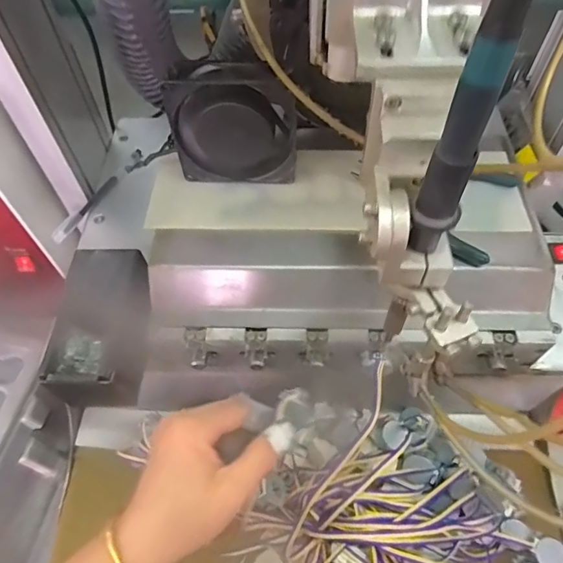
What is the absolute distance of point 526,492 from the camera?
438 mm

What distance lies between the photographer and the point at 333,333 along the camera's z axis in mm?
335

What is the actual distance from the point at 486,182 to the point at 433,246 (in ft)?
0.60

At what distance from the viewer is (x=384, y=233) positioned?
199mm

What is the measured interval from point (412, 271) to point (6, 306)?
0.48 metres

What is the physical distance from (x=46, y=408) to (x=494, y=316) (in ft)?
1.39

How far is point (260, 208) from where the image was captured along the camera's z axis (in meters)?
0.37

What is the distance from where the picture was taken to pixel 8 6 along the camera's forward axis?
35.8 cm

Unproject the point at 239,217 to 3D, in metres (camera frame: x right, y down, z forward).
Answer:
(-0.034, -0.050, 0.365)

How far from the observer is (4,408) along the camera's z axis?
43.2 centimetres

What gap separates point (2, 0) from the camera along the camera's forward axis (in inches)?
13.80

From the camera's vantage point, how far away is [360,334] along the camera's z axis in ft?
1.10

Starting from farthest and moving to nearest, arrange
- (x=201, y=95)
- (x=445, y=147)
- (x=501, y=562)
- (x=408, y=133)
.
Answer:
1. (x=501, y=562)
2. (x=201, y=95)
3. (x=408, y=133)
4. (x=445, y=147)

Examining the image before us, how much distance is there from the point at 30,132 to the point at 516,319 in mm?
440

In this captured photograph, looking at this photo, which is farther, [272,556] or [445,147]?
[272,556]

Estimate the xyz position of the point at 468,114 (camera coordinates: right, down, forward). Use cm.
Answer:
(6.5, -5.8, 16.0)

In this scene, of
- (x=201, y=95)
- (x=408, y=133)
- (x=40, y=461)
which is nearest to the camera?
(x=408, y=133)

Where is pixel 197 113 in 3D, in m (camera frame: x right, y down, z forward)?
(-0.060, -0.121, 0.332)

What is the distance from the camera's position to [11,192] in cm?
43.5

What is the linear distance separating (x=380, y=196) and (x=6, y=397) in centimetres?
41.4

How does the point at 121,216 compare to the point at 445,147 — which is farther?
the point at 121,216

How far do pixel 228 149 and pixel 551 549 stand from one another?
0.43 metres
